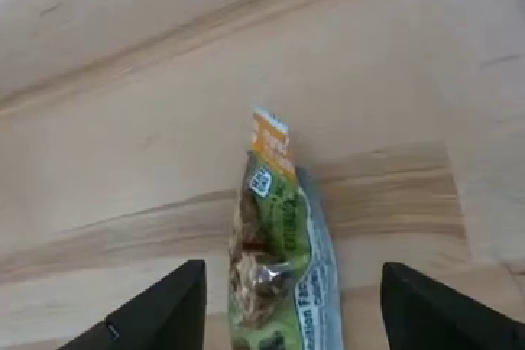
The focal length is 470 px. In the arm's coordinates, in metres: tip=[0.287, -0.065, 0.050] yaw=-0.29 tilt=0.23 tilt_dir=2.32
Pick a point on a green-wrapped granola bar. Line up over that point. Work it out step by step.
Green-wrapped granola bar: at (281, 295)
Where the gripper would land: (306, 243)
Error right in the picture ≈ -0.008 m
Error up in the picture ≈ -0.018 m
Picture right, in the arm's axes = (cos(yaw), sin(yaw)) = (cos(-0.29), sin(-0.29)) = (0.958, -0.286)
Picture up, in the arm's axes = (-sin(yaw), cos(yaw)) = (0.286, 0.958)
Move = error right × picture right + error up × picture up = -0.008 × (0.958, -0.286) + (-0.018) × (0.286, 0.958) = (-0.013, -0.015) m
Goal = tip + move = (0.287, -0.065) + (-0.013, -0.015) = (0.274, -0.080) m
Distance to move = √((-0.013)² + (-0.015)²) = 0.01985 m
Already lined up (within 0.02 m)? 0.01985 < 0.02, so yes
